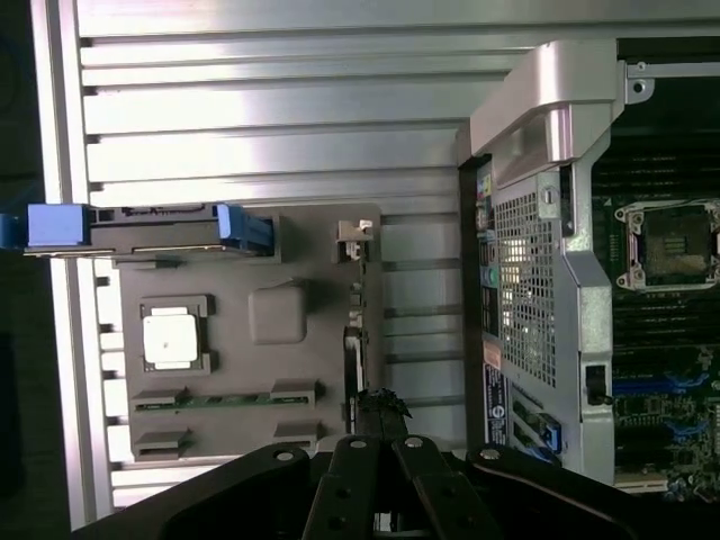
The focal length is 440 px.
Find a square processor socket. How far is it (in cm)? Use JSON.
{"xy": [671, 233], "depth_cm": 36.5}
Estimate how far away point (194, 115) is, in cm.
37.2
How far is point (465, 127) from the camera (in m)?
0.34
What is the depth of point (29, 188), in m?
1.27
